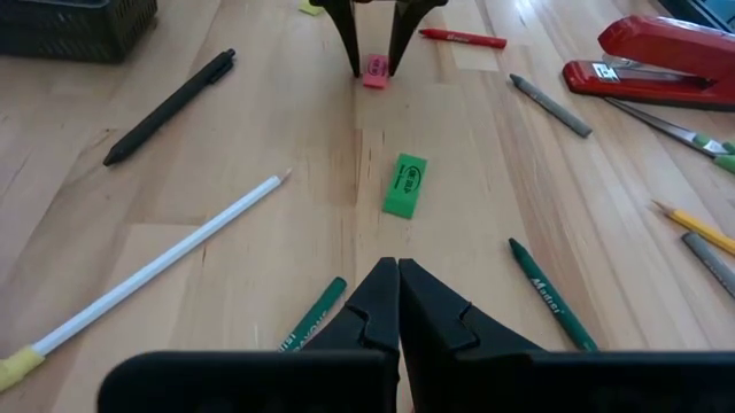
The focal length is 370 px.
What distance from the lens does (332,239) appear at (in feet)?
0.741

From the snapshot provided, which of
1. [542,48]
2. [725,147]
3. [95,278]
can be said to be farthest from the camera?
[542,48]

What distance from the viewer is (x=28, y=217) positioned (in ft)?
0.709

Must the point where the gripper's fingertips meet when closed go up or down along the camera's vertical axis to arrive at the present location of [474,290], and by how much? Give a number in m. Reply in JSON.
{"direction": "down", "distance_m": 0.029}

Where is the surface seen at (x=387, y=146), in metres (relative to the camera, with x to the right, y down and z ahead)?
(0.017, -0.046, 0.276)

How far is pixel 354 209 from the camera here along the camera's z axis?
0.789ft

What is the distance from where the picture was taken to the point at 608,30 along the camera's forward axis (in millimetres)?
315

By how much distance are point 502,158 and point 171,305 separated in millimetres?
239

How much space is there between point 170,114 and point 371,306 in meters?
0.260

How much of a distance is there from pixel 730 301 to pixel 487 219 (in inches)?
5.97

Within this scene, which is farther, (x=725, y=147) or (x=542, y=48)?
(x=542, y=48)

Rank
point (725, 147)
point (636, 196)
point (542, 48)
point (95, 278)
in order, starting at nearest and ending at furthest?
1. point (95, 278)
2. point (636, 196)
3. point (725, 147)
4. point (542, 48)

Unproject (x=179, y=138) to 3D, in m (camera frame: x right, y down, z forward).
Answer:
(-0.131, -0.050, 0.263)

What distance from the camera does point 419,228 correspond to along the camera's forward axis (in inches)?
9.29

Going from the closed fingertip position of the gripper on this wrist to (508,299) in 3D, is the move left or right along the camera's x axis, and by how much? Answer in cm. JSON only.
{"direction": "right", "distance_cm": 7.2}

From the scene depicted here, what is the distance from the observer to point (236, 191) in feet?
0.789

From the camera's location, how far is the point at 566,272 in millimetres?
227

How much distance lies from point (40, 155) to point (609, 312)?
1.210 feet

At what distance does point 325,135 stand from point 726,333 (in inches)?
10.84

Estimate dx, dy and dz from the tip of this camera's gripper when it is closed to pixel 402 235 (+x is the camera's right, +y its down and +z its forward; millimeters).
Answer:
(13, -1, 123)

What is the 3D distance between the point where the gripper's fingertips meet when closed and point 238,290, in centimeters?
12.4

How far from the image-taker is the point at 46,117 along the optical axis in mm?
263

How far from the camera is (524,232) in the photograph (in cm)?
24.1

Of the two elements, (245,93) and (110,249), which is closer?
(110,249)

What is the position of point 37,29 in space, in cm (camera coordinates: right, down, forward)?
(-24.1, -13.2, 27.3)

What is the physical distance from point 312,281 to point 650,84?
346 millimetres

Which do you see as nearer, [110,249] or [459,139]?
[110,249]
